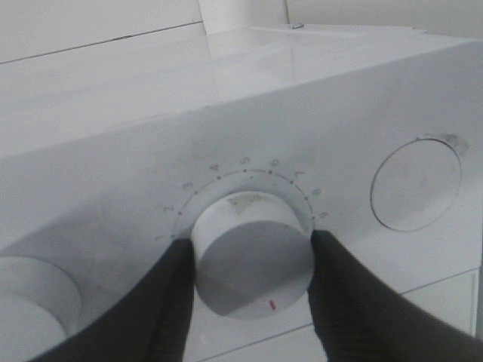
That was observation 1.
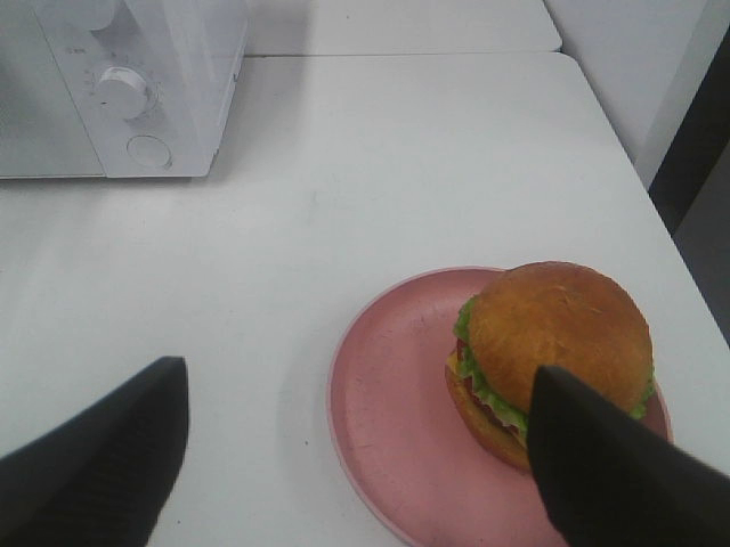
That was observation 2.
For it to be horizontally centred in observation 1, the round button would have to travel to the left.
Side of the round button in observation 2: left.
